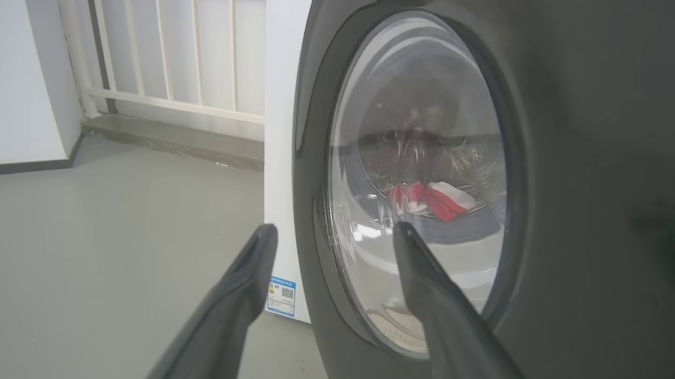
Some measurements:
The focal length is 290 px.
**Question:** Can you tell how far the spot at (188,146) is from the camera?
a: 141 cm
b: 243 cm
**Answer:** a

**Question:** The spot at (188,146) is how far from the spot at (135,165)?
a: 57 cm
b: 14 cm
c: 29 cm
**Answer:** c

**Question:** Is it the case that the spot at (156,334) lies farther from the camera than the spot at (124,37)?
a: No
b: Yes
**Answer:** a

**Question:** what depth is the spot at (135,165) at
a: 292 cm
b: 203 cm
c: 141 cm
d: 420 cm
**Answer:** c

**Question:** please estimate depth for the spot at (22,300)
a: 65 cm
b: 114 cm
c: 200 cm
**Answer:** a

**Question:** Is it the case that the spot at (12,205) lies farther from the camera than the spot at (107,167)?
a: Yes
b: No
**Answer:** b

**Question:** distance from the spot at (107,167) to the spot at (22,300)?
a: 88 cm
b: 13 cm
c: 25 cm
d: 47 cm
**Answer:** a

